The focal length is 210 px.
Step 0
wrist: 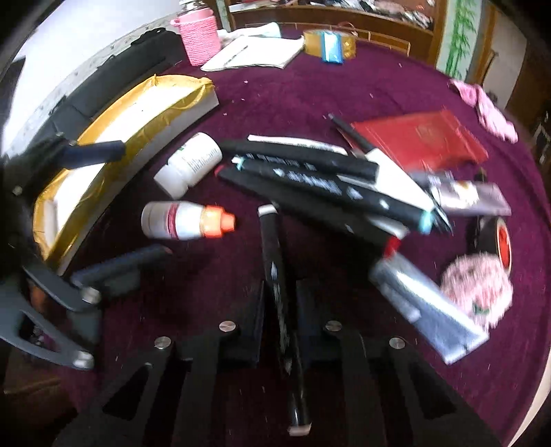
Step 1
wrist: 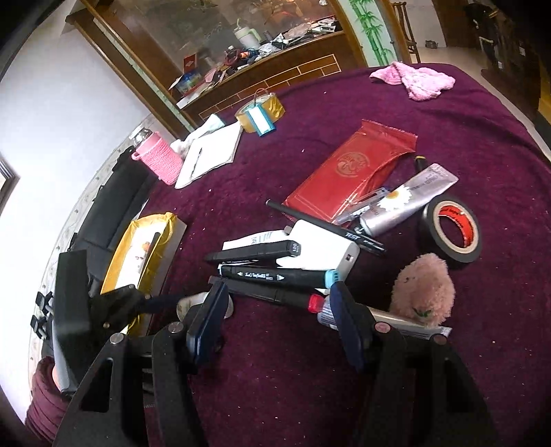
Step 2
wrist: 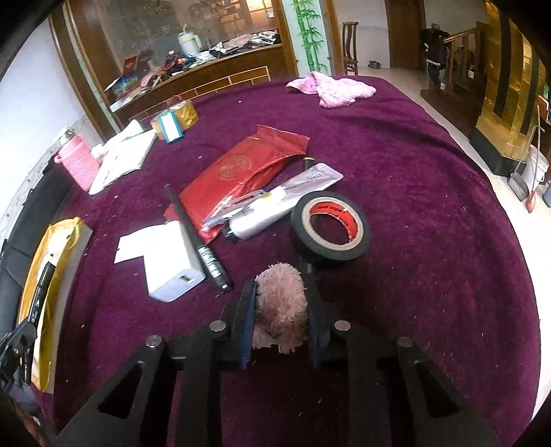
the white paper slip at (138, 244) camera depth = 20.7 centimetres
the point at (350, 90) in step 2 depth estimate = 30.8 centimetres
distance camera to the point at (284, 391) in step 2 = 10.8 centimetres
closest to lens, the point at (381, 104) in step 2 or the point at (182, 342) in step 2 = the point at (182, 342) in step 2
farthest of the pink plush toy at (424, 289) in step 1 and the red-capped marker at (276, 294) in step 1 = the red-capped marker
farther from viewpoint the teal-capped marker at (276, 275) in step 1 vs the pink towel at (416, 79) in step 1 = the pink towel
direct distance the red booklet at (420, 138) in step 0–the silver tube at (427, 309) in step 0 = 17.0 centimetres
